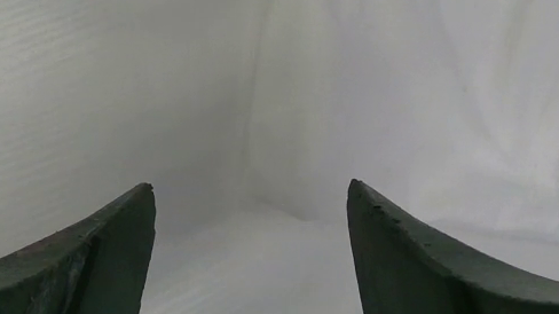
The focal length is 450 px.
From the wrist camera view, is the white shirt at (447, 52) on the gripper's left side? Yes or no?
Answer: no
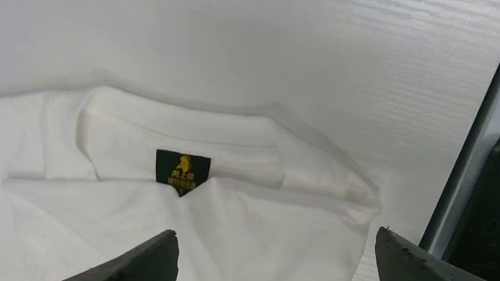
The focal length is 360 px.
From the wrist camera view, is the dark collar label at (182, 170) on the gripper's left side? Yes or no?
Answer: yes
